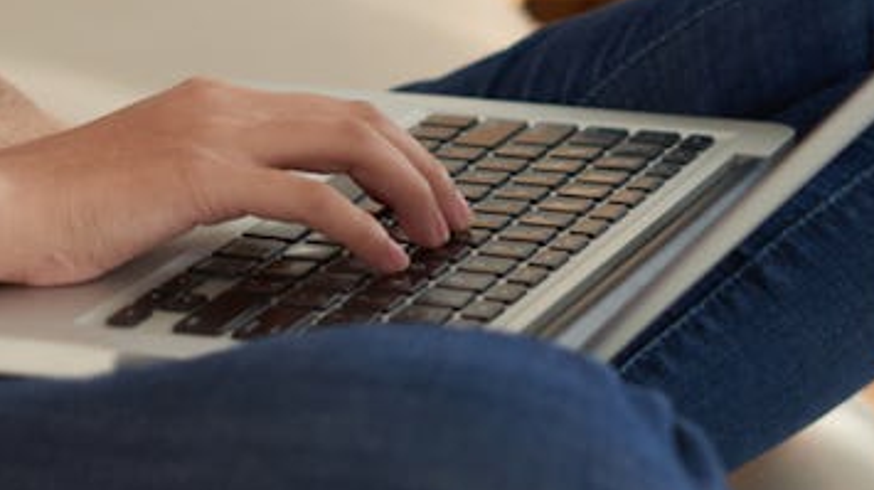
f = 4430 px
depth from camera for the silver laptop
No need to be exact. 1.4 m
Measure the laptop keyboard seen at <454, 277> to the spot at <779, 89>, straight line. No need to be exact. 0.2 m
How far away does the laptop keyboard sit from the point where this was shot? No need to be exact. 1.4 m
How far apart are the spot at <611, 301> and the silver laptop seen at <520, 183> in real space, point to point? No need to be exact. 0.1 m
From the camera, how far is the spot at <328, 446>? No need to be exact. 1.2 m
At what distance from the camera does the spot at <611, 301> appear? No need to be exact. 1.3 m
